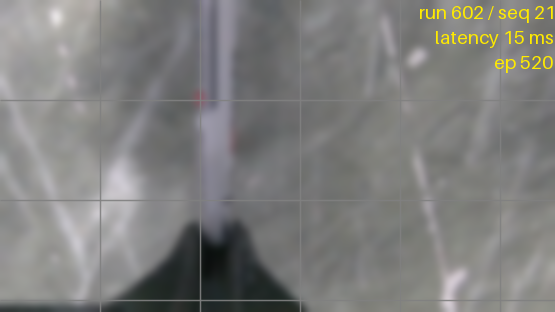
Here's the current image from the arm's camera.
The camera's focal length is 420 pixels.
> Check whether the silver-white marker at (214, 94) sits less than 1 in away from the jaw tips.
no
